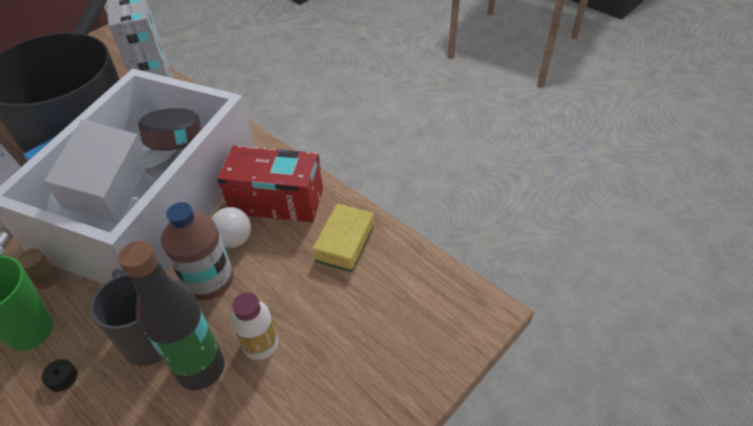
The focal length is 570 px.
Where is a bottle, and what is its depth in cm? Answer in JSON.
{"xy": [196, 252], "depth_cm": 69.0}
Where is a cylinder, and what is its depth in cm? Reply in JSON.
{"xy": [38, 268], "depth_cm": 75.3}
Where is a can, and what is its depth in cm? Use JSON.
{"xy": [169, 129], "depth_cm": 79.2}
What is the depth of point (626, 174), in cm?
186.7
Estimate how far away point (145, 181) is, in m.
0.906
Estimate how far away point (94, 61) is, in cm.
102.4
